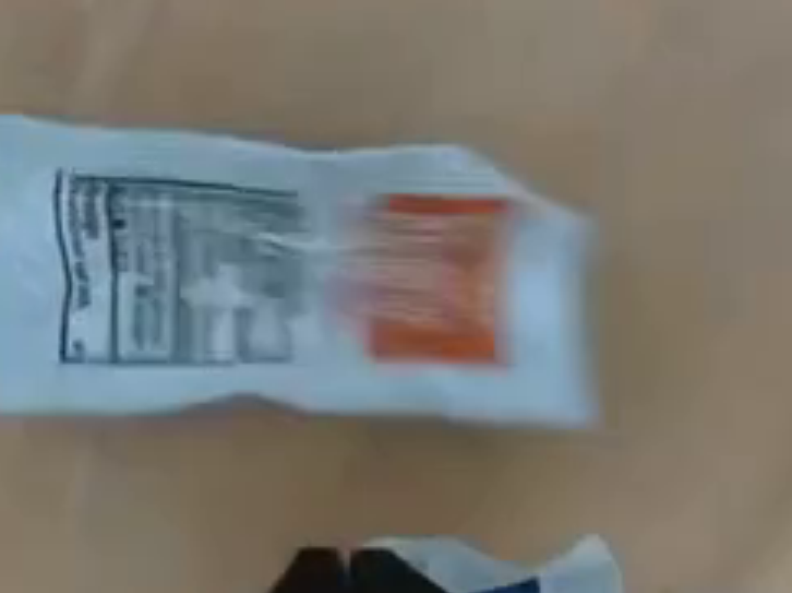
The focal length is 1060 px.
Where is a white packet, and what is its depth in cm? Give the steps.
Position in the image: (214, 270)
Opposite edges: (281, 402), (287, 150)
Apparent size = √((287 - 281)² + (402 - 150)²) = 252 px
Real size ≈ 2.6 cm
Depth = focal length × real size / apparent size = 1060 × 2.6 / 252 = 10.9 cm
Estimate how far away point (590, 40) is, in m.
0.106
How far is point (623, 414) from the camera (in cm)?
12.0
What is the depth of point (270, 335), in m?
0.111
